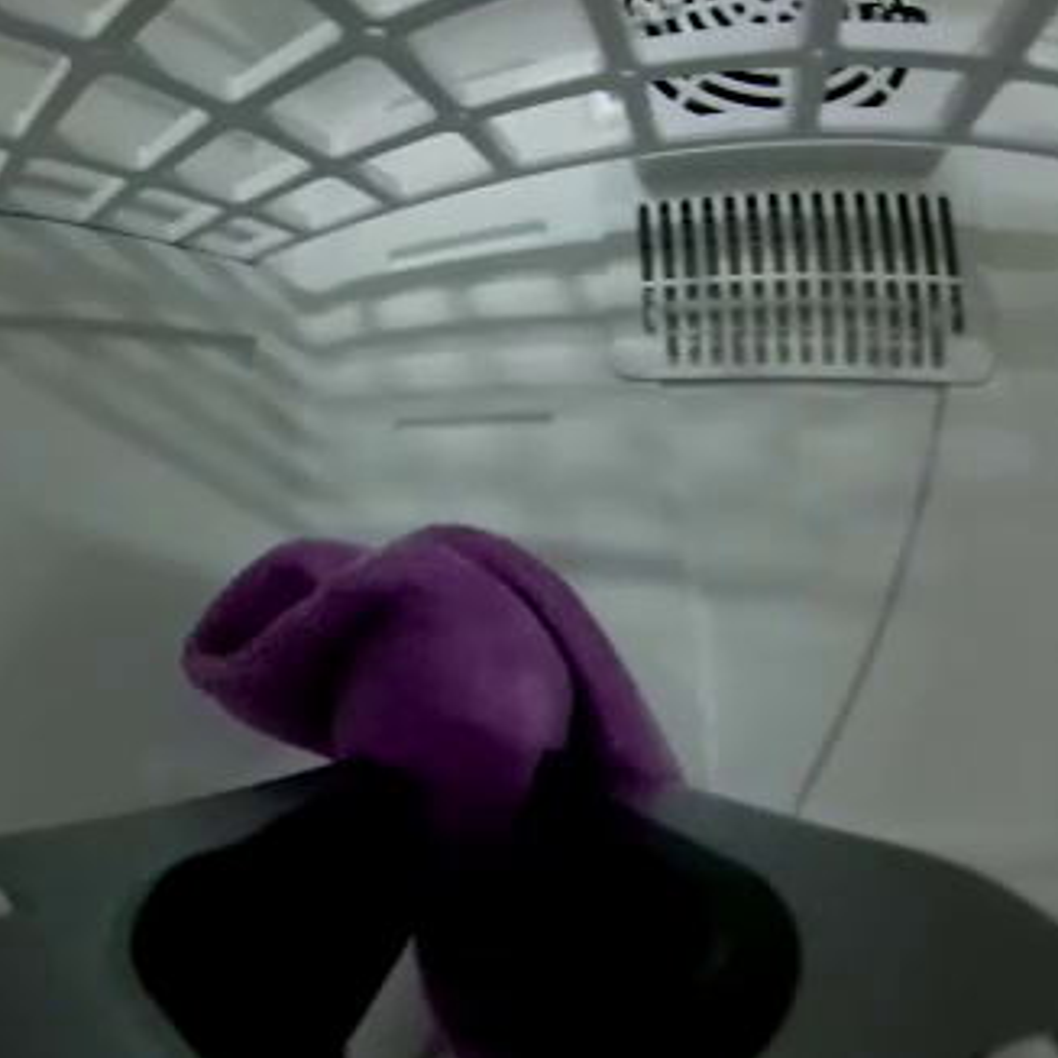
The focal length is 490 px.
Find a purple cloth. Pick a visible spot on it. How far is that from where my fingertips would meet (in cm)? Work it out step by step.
Where the fingertips would meet: pixel (441, 749), depth ≈ 10.7 cm
Purple cloth: pixel (441, 658), depth ≈ 8.5 cm
Forward = object depth - fingertip depth = 8.5 - 10.7 = -2.2 cm
Right of the fingertips ≈ 0.2 cm
Down from the fingertips ≈ -2.8 cm
Straight-line distance = √(forward² + right² + down²) = √((-2.2)² + 0.2² + (-2.8)²) = 3.6 cm
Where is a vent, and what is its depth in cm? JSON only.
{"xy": [829, 283], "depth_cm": 10.3}
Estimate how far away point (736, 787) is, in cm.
13.2
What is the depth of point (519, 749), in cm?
8.2
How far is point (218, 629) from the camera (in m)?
0.099
